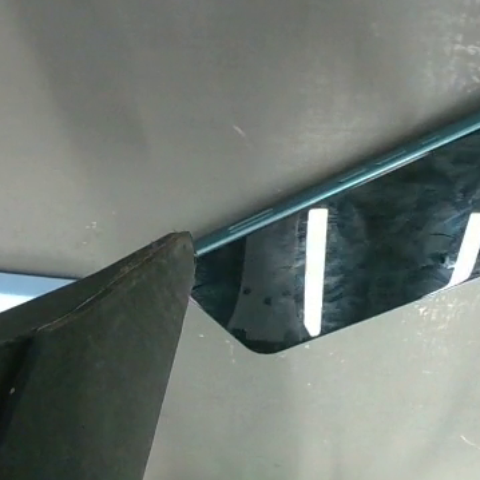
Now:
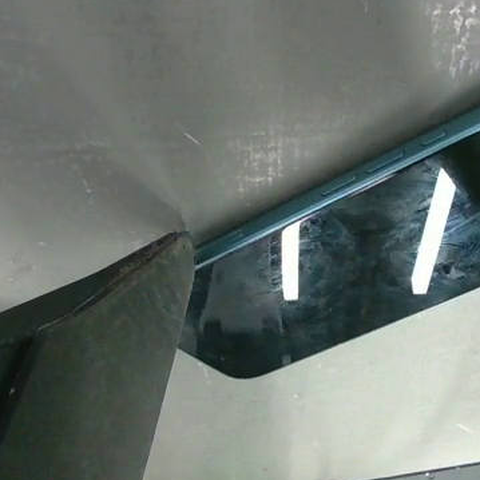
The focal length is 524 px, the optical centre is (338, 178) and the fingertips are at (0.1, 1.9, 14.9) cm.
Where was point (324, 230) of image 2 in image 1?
[340, 212]
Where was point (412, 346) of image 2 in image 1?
[416, 338]
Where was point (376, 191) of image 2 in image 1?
[383, 181]
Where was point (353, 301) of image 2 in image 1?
[362, 283]
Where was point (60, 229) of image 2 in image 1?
[128, 199]
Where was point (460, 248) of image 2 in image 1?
[453, 239]
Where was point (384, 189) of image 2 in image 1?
[389, 179]
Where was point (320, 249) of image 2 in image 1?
[335, 229]
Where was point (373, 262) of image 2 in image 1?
[379, 246]
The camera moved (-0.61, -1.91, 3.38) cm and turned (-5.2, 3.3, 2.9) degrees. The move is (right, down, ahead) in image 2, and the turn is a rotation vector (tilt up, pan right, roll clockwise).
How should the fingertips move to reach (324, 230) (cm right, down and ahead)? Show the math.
Match in image 1: (340, 212)
Lens distortion: small
With the camera's turn undone = (340, 212) rotated by (5.2, -3.3, -2.9) degrees = (310, 165)
Parallax in y = 165 - 230 = -65 px
Pixels from centre = 165 - 178 = -13 px
Depth = (focal length * move down - pixels from centre * move ahead) / parallax = (524 * (-1.91) - (-13) * 3.38) / (-65) = (-1000.84 - (-43.94)) / (-65) = -956.9 / (-65) = 14.7 cm
Right of the camera = (x - centre x) * depth / focal length = (324 - 338) * 14.7 / 524 = -0.4 cm
Down from the camera = (y - centre y) * depth / focal length = (230 - 178) * 14.7 / 524 = 1.5 cm
From the fingertips = (right, down, depth) - fingertips = (-0.4, 1.5, 14.7) - (0.1, 1.9, 14.9) = (-0.5, -0.4, -0.2) cm
Between the fingers? yes
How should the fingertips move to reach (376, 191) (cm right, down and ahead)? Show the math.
Match in image 1: (383, 181)
Lens distortion: small
With the camera's turn undone = (383, 181) rotated by (5.2, -3.3, -2.9) degrees = (352, 132)
Parallax in y = 132 - 191 = -59 px
Pixels from centre = 132 - 178 = -46 px
Depth = (focal length * move down - pixels from centre * move ahead) / parallax = (524 * (-1.91) - (-46) * 3.38) / (-59) = (-1000.84 - (-155.48)) / (-59) = -845.36 / (-59) = 14.3 cm
Right of the camera = (x - centre x) * depth / focal length = (376 - 338) * 14.3 / 524 = 1.0 cm
Down from the camera = (y - centre y) * depth / focal length = (191 - 178) * 14.3 / 524 = 0.4 cm
From the fingertips = (right, down, depth) - fingertips = (1.0, 0.4, 14.3) - (0.1, 1.9, 14.9) = (0.9, -1.5, -0.6) cm
Between the fingers? maybe
